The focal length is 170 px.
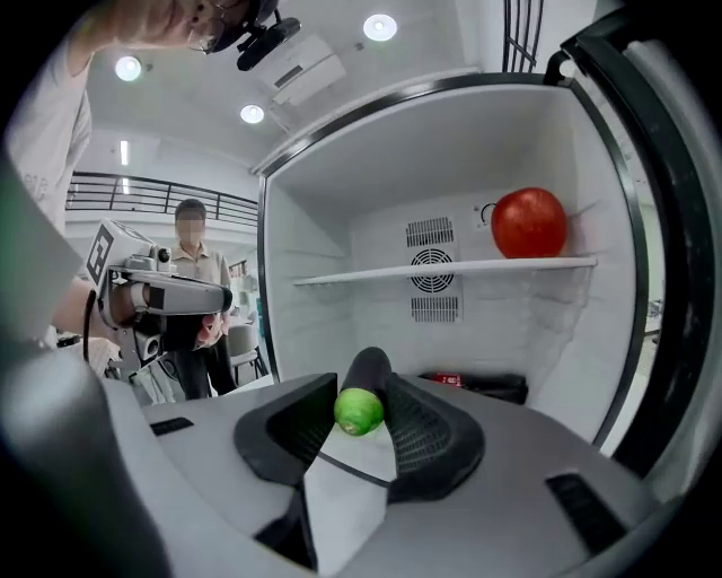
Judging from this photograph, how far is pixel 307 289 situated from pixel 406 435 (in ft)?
0.796

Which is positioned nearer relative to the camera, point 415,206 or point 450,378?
point 450,378

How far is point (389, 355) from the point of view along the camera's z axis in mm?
366

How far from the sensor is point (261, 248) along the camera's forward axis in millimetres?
223

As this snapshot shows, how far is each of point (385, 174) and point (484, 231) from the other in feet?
0.645

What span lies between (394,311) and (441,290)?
10.5 cm

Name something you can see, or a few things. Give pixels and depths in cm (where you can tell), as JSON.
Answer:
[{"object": "fridge shelf", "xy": [454, 266], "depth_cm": 14.3}, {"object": "eggplant", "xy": [368, 371]}, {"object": "red round fruit", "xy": [529, 222]}]

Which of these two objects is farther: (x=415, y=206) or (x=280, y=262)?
(x=415, y=206)

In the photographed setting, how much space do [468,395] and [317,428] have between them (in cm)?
8.4

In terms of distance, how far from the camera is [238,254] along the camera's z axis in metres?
5.059

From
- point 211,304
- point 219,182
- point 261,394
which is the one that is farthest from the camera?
point 219,182

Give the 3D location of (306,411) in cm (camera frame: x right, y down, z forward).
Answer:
(-2.9, 6.4, 7.5)

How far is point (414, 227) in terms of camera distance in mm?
317

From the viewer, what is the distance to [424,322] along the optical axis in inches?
12.73

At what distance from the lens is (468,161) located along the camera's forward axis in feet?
0.589

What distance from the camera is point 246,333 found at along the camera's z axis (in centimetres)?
130.0

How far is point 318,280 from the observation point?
8.62 inches

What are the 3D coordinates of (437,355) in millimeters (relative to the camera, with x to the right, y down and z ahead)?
(151, 134, 315)
